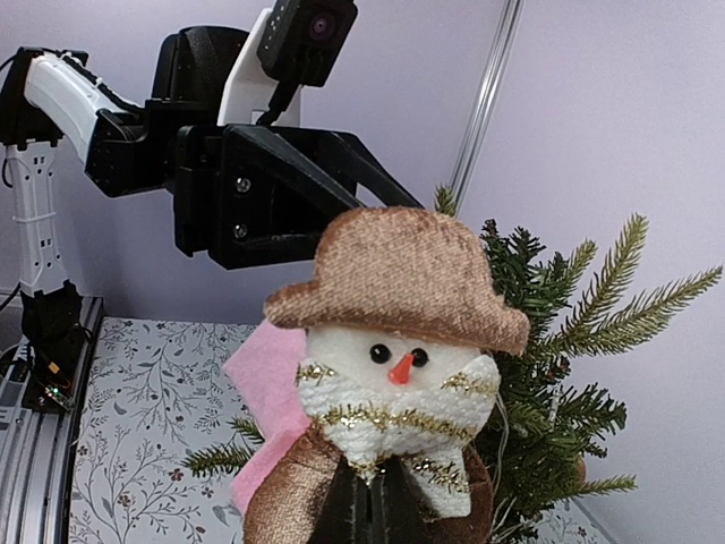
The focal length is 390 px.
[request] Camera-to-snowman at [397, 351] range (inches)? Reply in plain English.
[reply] Maybe 3.5 inches.
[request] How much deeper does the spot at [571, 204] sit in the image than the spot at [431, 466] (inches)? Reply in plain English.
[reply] Around 21.0 inches deeper.
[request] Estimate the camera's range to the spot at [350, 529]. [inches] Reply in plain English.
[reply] About 2.4 inches from the camera.
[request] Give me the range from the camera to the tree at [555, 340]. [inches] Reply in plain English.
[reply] It's 7.6 inches away.
